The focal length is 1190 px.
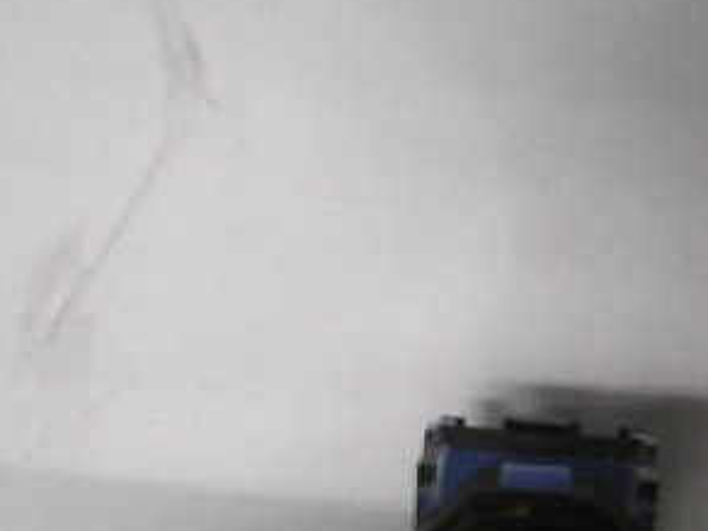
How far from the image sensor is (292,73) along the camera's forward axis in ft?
0.575

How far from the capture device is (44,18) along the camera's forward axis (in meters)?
0.180

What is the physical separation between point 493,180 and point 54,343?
0.070 meters

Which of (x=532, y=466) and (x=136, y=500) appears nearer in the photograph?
(x=532, y=466)

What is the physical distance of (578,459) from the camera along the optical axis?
0.152 m

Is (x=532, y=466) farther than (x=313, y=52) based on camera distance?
No

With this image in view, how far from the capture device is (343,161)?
176mm

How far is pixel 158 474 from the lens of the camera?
0.601ft

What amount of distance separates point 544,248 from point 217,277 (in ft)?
0.159

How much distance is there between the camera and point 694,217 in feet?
0.553

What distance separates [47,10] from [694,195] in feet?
0.315

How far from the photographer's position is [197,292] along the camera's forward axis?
0.181 m

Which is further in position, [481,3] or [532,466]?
[481,3]

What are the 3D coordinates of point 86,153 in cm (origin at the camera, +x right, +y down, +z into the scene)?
(-3.9, -1.6, 18.2)

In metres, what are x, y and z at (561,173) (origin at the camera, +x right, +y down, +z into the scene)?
(0.030, -0.013, 0.171)

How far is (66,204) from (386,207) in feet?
0.154

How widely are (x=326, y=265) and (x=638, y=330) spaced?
47 mm

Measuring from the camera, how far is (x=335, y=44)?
0.174 m

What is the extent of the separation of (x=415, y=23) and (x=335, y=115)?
0.017 meters

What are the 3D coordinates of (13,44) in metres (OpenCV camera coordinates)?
(-0.048, -0.031, 0.181)

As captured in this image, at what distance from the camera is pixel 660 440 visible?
0.173 meters
